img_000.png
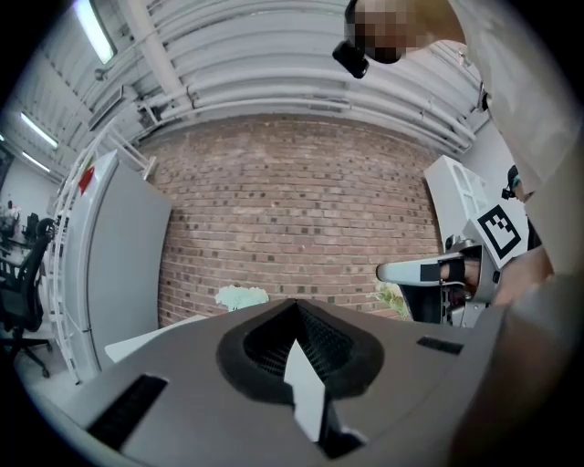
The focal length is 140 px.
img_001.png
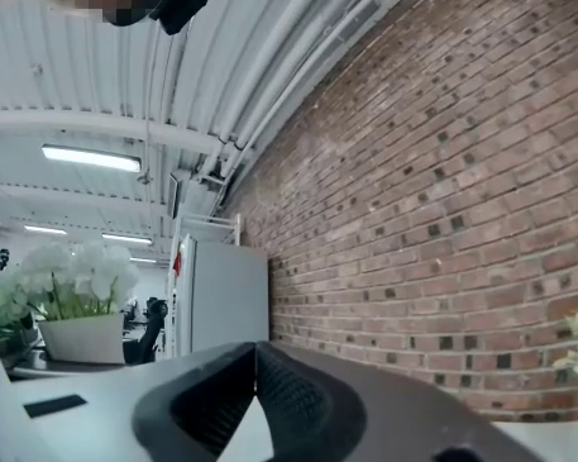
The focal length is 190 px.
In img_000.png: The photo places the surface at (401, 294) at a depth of 43.6 centimeters.
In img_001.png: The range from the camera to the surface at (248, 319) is 104.2 centimeters.
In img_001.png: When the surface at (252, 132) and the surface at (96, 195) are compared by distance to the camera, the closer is the surface at (252, 132).
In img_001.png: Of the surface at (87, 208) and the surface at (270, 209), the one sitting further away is the surface at (87, 208).
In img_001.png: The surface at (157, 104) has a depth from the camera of 137.3 centimeters.
